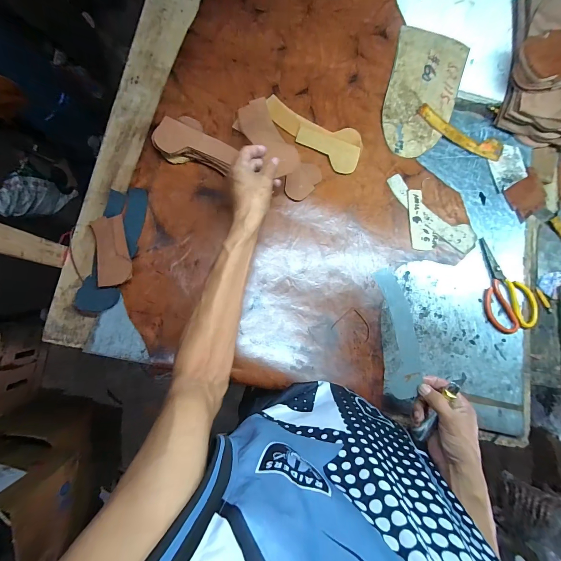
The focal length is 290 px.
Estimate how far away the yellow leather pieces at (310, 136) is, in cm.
56.8
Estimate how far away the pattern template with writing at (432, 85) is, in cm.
60.0
